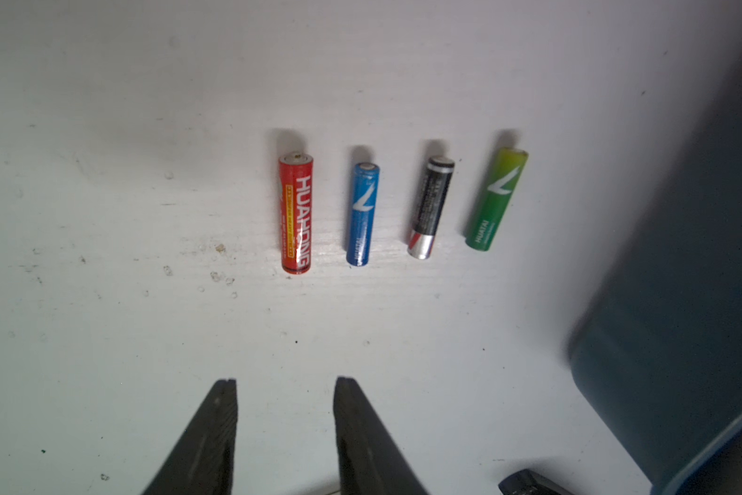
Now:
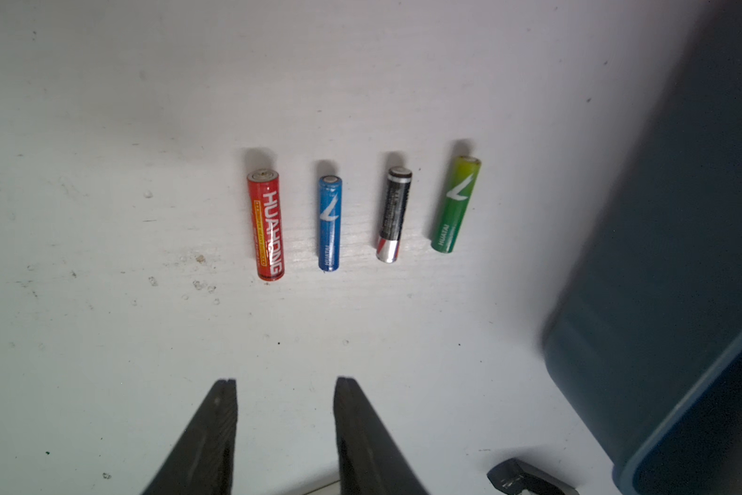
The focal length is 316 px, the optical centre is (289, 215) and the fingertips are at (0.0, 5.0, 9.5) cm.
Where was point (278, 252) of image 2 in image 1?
[307, 243]
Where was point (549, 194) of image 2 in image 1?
[592, 193]
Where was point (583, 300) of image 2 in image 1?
[620, 307]
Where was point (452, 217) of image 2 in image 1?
[492, 213]
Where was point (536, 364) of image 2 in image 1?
[561, 372]
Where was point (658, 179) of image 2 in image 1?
[713, 178]
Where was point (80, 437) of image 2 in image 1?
[78, 435]
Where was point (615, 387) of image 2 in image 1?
[660, 399]
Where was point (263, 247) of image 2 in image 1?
[291, 237]
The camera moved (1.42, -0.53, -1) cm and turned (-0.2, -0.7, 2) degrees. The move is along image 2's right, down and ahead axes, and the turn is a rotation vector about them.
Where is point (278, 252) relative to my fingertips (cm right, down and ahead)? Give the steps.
In image 1: (307, 243)
Lens distortion: small
Corrected for the turn = (307, 243) rotated by (0.2, 0.7, -2) degrees = (312, 241)
Disparity in x = 312 - 278 = 34 px
Pixels from centre = 312 - 289 = 23 px
Depth = (focal length · move right - pixels from centre · move ahead) / disparity = (316 · 1.42 - 23 · (-1)) / 34 = (448.72 - (-23)) / 34 = 471.72 / 34 = 13.9 cm
Right of the camera = (x - centre x) · depth / focal length = (278 - 289) · 13.9 / 316 = -0.5 cm
Down from the camera = (y - centre y) · depth / focal length = (252 - 215) · 13.9 / 316 = 1.6 cm
From the fingertips = (right, down, depth) - fingertips = (-0.5, 1.6, 13.9) - (0.0, 5.0, 9.5) = (-0.5, -3.4, 4.4) cm
Is that point where the fingertips would close? no
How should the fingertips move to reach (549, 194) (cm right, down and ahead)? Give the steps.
In image 1: (592, 193)
Lens distortion: small
Corrected for the turn = (592, 193) rotated by (0.2, 0.7, -2) degrees = (599, 181)
Disparity in x = 599 - 549 = 50 px
Pixels from centre = 599 - 289 = 310 px
Depth = (focal length · move right - pixels from centre · move ahead) / disparity = (316 · 1.42 - 310 · (-1)) / 50 = (448.72 - (-310)) / 50 = 758.72 / 50 = 15.2 cm
Right of the camera = (x - centre x) · depth / focal length = (549 - 289) · 15.2 / 316 = 12.5 cm
Down from the camera = (y - centre y) · depth / focal length = (194 - 215) · 15.2 / 316 = -1.0 cm
From the fingertips = (right, down, depth) - fingertips = (12.5, -1.0, 15.2) - (0.0, 5.0, 9.5) = (12.5, -6.0, 5.7) cm
Is that point where the fingertips would close? no
